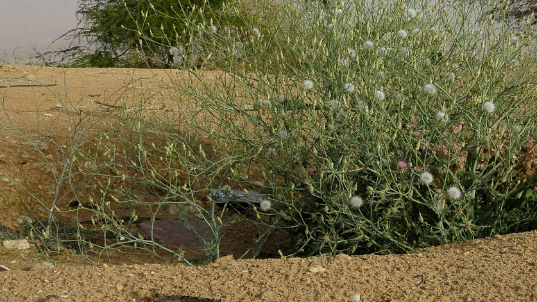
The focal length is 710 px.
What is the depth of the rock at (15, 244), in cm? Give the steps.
Endpoints: (2, 244), (31, 244)
True size: about 15.0 cm
Size in pixels = 31 - 2 = 29 px
Distance = focal length * true size / size in pixels = 710 * 15.0 / 29 = 367.2 cm
